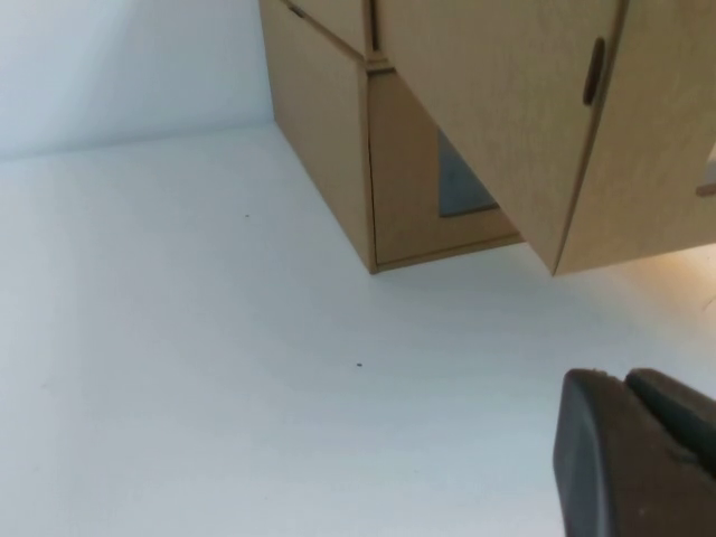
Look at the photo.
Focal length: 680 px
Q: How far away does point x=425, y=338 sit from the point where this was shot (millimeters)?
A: 381mm
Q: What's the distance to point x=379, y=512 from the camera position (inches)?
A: 11.3in
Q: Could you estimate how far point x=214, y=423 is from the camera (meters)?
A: 0.332m
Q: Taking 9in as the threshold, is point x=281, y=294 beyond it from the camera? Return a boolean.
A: True
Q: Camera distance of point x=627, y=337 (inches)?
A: 14.9in
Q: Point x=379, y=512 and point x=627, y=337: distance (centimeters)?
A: 17.8cm
